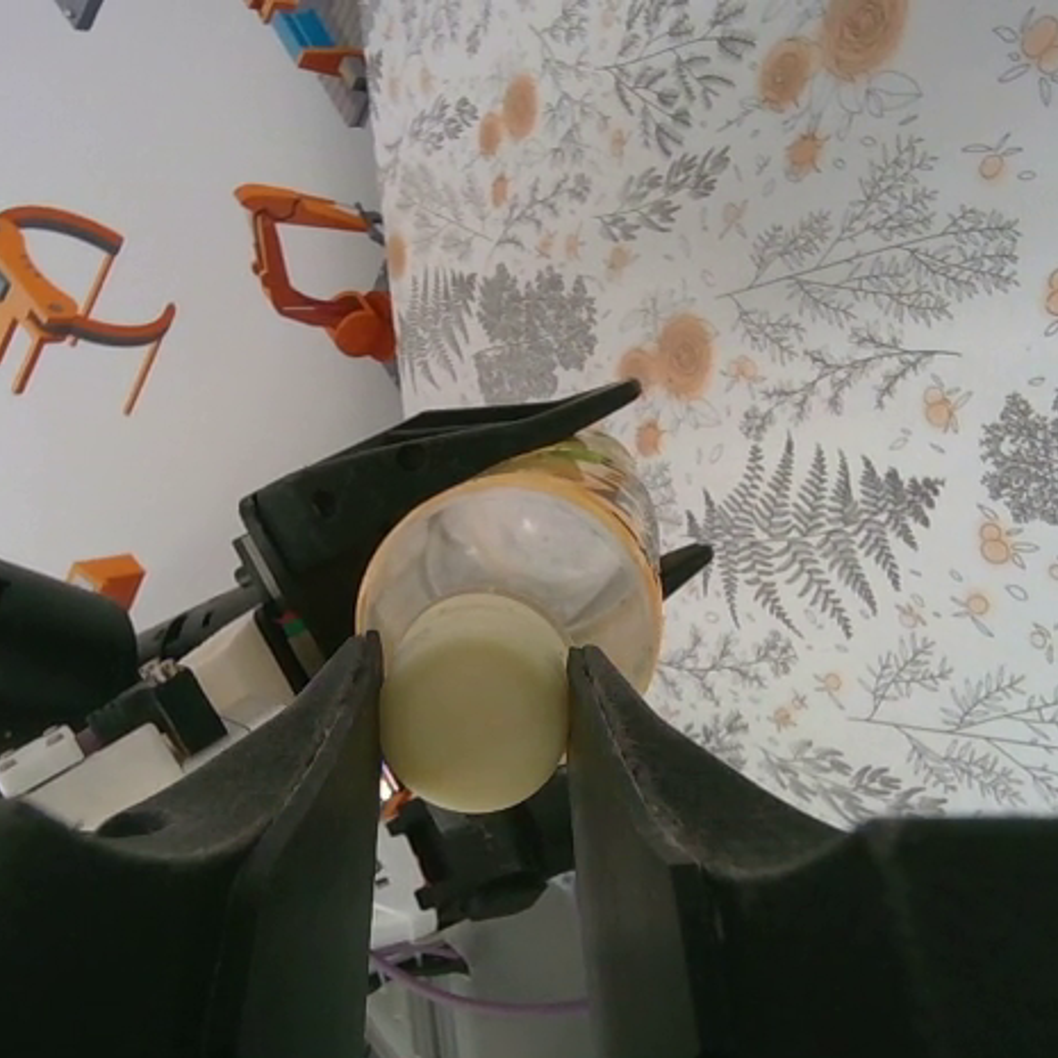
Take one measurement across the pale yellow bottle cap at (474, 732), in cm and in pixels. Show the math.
True size ≈ 3.4 cm
Opposite edges: (474, 594), (474, 813)
Size in the image = 813 - 594 = 219 px
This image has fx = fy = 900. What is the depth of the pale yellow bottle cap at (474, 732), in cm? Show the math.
Distance from the camera = focal length · true size / size in the image = 900 · 3.4 / 219 = 14.0 cm
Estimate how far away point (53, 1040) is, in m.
0.043
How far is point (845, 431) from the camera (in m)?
0.407
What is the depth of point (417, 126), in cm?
70.3
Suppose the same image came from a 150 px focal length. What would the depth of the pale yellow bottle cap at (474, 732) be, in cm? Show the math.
Distance from the camera = focal length · true size / size in the image = 150 · 3.4 / 219 = 2.3 cm
